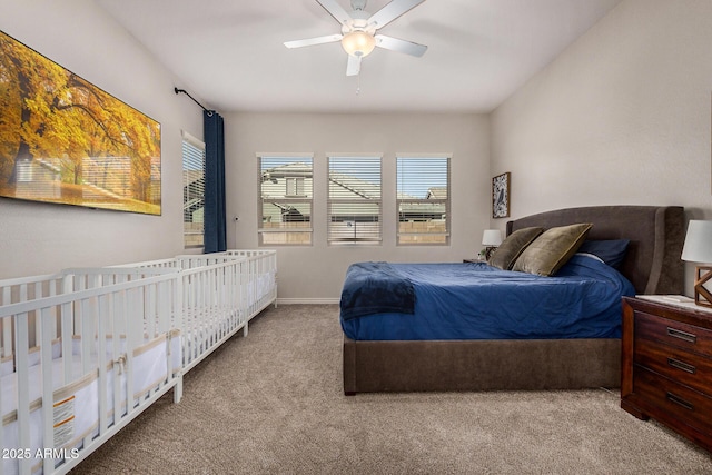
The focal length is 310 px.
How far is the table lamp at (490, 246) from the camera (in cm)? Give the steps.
Edge pixels: (491, 228), (487, 261)
Actual span: about 37.2 cm
Span in pixels = sqrt((491 - 487)^2 + (261 - 228)^2) = 33 px
Depth = focal length * actual span / span in pixels = 310 * 37.2 / 33 = 349.5 cm
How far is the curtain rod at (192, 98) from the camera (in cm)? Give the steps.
Edge pixels: (173, 88), (214, 112)
Actual span: about 47.5 cm
Span in pixels = sqrt((214 - 173)^2 + (112 - 88)^2) = 48 px
Depth = focal length * actual span / span in pixels = 310 * 47.5 / 48 = 306.8 cm
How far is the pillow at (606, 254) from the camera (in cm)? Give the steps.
Edge pixels: (577, 253), (627, 253)
Actual span: about 32.3 cm
Span in pixels = 627 - 577 = 50 px
Depth = focal length * actual span / span in pixels = 310 * 32.3 / 50 = 200.3 cm
